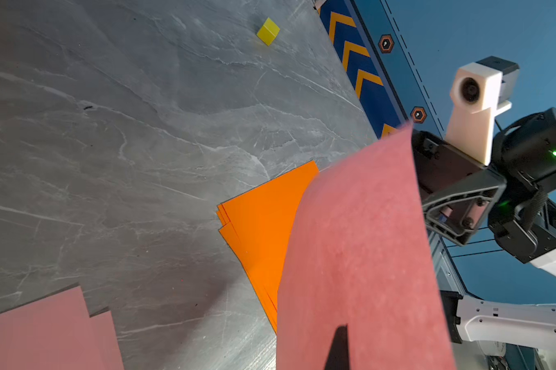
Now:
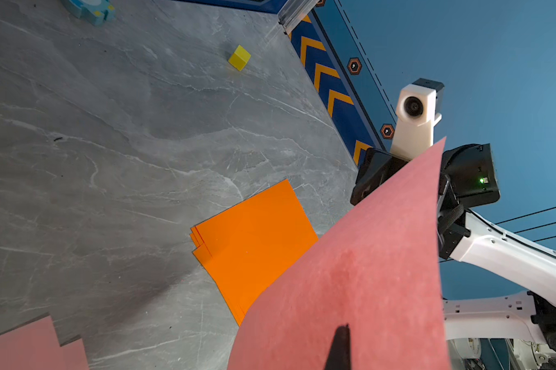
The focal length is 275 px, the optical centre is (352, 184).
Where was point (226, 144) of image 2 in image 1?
[253, 121]
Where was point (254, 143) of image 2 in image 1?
[281, 121]
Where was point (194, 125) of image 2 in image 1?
[222, 100]
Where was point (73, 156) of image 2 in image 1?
[102, 126]
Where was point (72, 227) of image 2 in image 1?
[101, 198]
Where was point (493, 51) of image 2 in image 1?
[544, 26]
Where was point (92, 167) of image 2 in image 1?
[121, 138]
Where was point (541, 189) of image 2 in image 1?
out of view
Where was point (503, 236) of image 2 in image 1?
moved
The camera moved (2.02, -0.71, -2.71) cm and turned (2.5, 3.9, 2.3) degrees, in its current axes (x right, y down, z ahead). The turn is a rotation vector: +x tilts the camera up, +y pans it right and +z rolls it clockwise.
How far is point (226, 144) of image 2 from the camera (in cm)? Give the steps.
Match in image 1: (253, 121)
Lens distortion: small
Corrected for the turn = (253, 121) rotated by (-2.5, -3.9, -2.3) degrees = (230, 136)
Disparity in y = 136 - 144 = -8 px, too small to triangulate
Estimated depth ≈ 50.8 cm
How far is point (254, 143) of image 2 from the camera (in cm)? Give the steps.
Match in image 1: (281, 121)
Lens distortion: small
Corrected for the turn = (281, 121) rotated by (-2.5, -3.9, -2.3) degrees = (259, 136)
Disparity in y = 136 - 143 = -7 px, too small to triangulate
Estimated depth ≈ 55.8 cm
